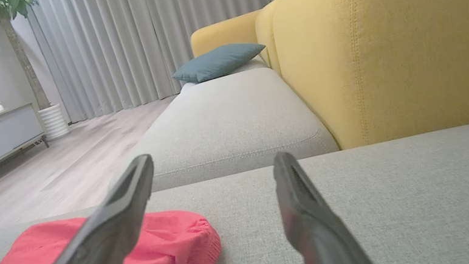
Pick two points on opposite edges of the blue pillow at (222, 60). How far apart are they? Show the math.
Real span ≈ 51.3 cm
Edge pixels: (180, 80), (258, 44)
Apparent span = √((258 - 180)² + (80 - 44)²) = 86 px
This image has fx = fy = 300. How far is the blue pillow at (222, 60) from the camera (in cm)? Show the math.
Depth = focal length × real span / apparent span = 300 × 51.3 / 86 = 179.0 cm
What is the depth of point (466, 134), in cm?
41.3
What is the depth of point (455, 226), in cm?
25.3
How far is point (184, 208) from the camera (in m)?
0.41
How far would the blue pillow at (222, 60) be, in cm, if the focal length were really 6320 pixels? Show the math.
Depth = focal length × real span / apparent span = 6320 × 51.3 / 86 = 3770.0 cm
